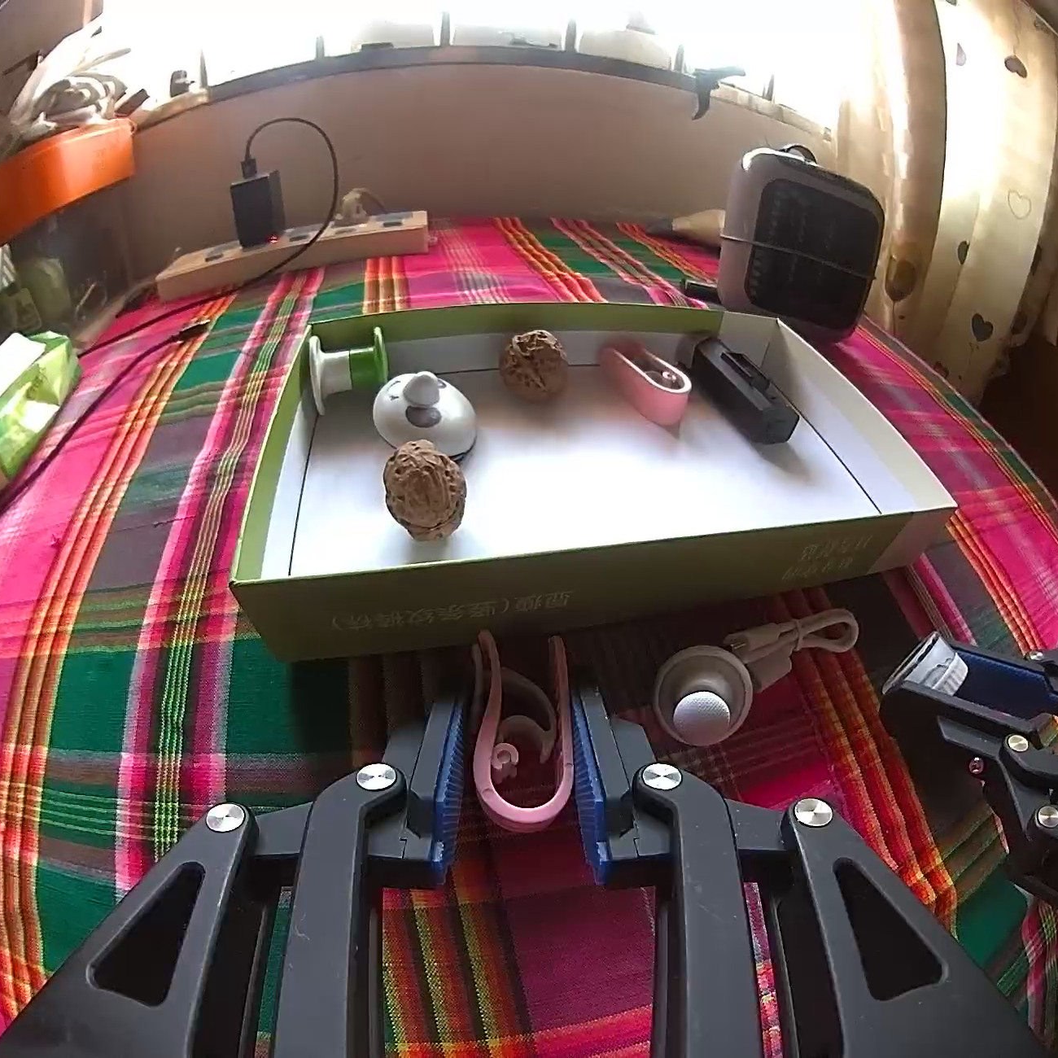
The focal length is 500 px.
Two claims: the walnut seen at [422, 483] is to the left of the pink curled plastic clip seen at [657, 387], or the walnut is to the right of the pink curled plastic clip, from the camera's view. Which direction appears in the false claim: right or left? right
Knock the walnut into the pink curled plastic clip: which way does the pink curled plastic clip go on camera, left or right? right
